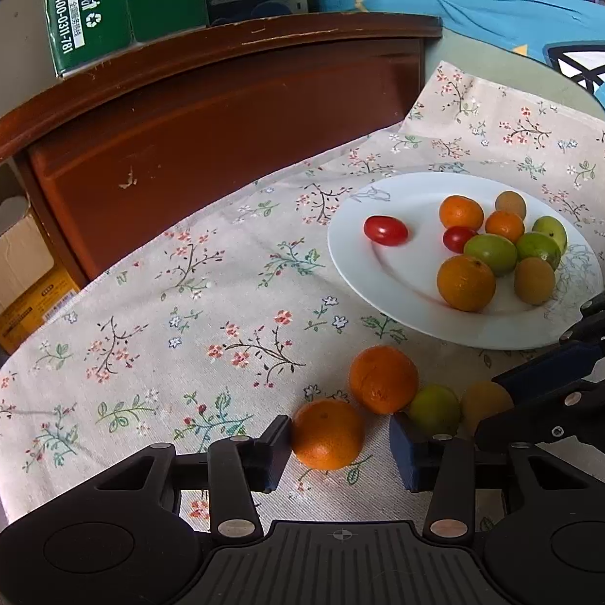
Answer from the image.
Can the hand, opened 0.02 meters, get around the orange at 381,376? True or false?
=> False.
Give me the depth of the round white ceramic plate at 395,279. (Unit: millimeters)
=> About 225 millimeters.
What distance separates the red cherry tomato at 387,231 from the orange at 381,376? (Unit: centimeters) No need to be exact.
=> About 12 centimeters.
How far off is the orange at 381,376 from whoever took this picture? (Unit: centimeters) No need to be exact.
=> About 16 centimeters.
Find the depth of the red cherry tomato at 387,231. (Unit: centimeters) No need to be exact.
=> About 24 centimeters.
